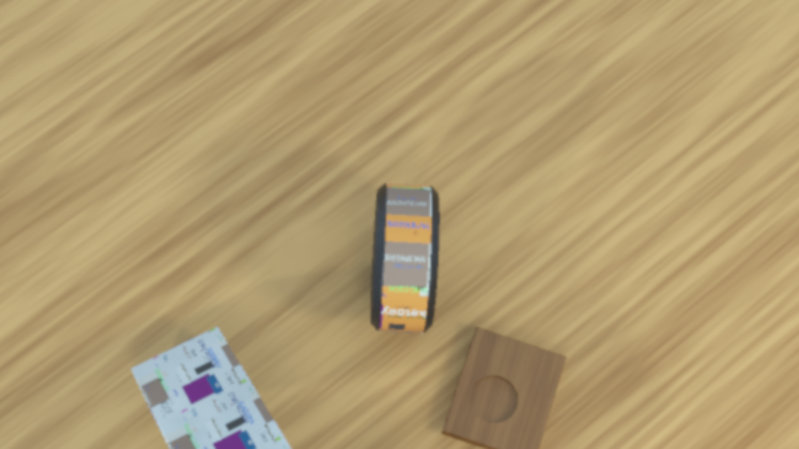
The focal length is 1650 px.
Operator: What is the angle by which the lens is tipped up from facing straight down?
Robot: 19°.
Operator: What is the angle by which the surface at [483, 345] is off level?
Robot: 0°.
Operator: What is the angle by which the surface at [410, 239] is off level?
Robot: 3°.
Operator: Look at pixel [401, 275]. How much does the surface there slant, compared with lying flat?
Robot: 31°.
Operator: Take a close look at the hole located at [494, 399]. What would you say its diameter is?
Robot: 3 centimeters.
